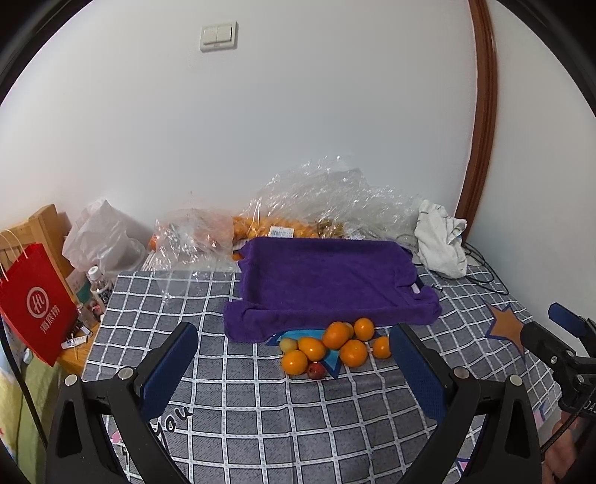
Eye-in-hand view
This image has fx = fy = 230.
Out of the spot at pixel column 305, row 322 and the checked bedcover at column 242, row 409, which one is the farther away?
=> Probably the spot at pixel column 305, row 322.
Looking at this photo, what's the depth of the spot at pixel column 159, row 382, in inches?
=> Maybe 2.6 inches.
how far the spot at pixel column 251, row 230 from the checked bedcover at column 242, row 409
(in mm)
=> My estimate is 397 millimeters.
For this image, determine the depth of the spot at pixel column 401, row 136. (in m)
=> Depth: 0.522 meters.
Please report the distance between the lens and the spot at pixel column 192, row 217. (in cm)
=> The spot at pixel column 192, row 217 sits about 45.9 centimeters away.
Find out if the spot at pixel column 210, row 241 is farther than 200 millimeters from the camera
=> yes
